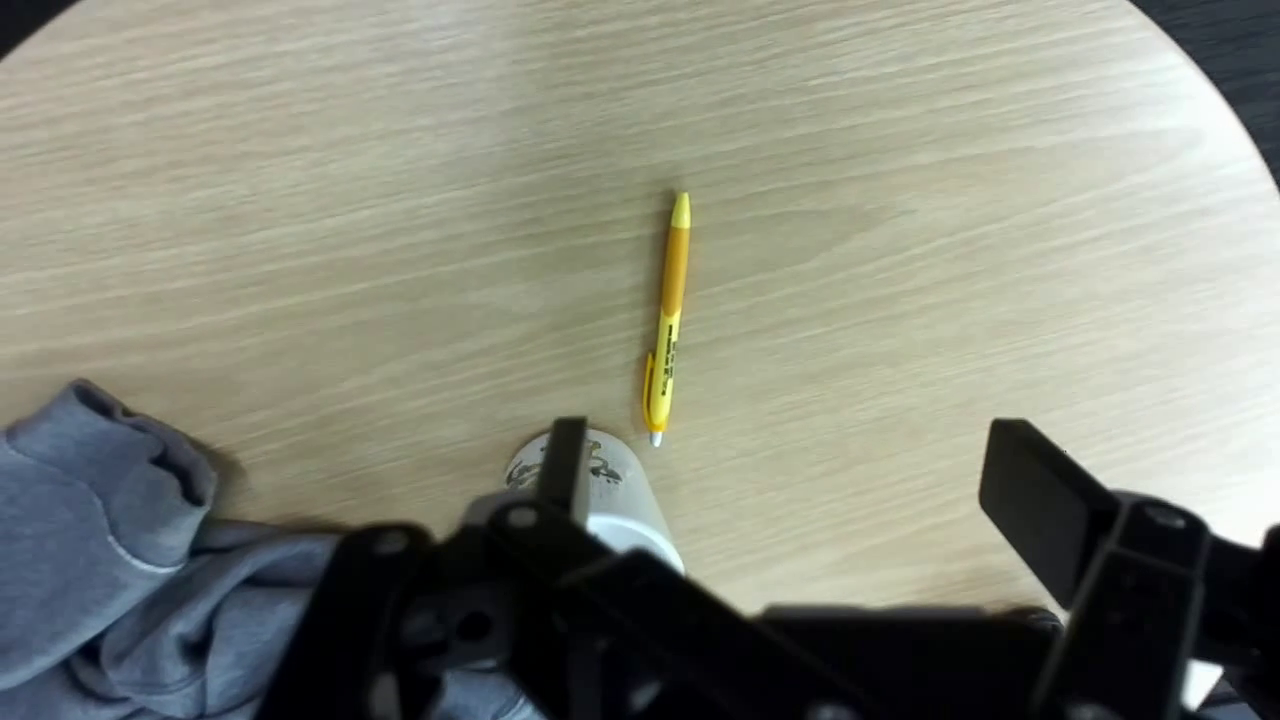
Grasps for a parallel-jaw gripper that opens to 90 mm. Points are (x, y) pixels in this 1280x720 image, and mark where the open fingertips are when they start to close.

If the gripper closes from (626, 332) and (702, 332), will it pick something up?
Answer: Yes

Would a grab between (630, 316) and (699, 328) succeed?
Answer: Yes

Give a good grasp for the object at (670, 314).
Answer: [[634, 326], [696, 327]]

